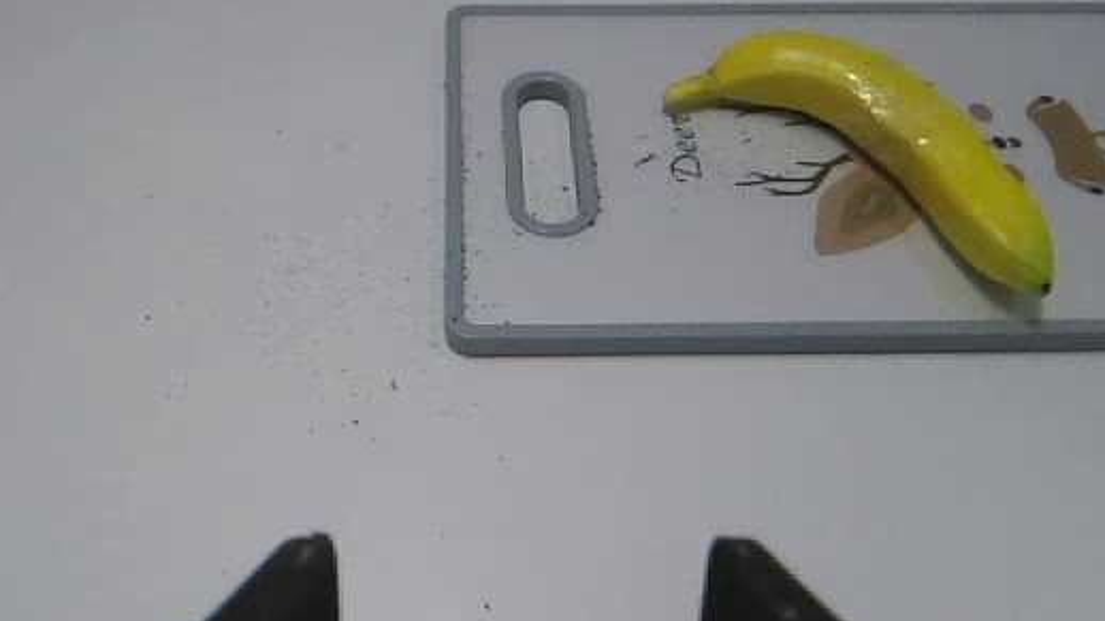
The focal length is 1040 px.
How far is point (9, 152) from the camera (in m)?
0.501
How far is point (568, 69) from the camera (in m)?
0.533
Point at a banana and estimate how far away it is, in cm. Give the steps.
Pixel: (839, 82)
Endpoints: (721, 56), (1046, 221)
Size in the image = sqrt((1046 - 721)^2 + (221 - 56)^2) = 364 px
Physical size ≈ 16.3 cm
Distance = focal length * physical size / size in the image = 1040 * 16.3 / 364 = 46.6 cm
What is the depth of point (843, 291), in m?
0.436
